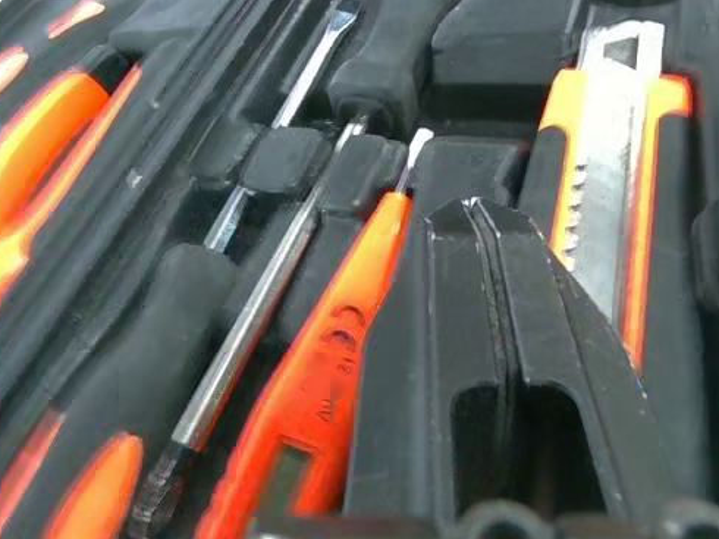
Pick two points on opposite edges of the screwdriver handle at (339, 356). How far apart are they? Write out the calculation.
Real span ~ 6.0 cm
Endpoints: (272, 504), (410, 203)
Span in pixels = sqrt((410 - 272)**2 + (504 - 203)**2) = 331 px
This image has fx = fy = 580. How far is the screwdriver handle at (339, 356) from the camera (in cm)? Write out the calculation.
Depth = focal length * real span / span in pixels = 580 * 6.0 / 331 = 10.5 cm
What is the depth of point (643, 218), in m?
0.103
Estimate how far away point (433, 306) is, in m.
0.066
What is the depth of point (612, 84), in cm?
12.3
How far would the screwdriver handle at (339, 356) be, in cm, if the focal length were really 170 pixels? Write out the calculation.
Depth = focal length * real span / span in pixels = 170 * 6.0 / 331 = 3.1 cm
